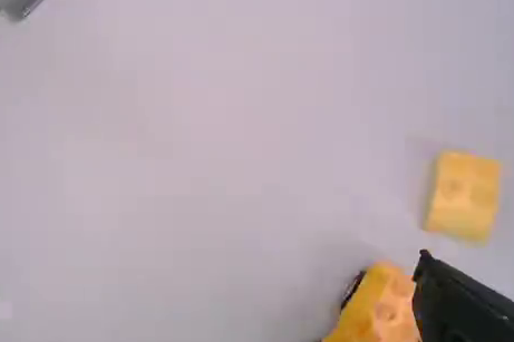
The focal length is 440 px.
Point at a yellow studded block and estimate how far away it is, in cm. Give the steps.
Pixel: (464, 202)
Opposite edges: (457, 237), (473, 155)
Span in pixels = sqrt((473 - 457)**2 + (237 - 155)**2) = 84 px
True span ~ 5.0 cm
Distance = focal length * true span / span in pixels = 440 * 5.0 / 84 = 26.2 cm
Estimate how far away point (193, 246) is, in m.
0.295
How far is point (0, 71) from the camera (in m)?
0.387
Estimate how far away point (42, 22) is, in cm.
39.6
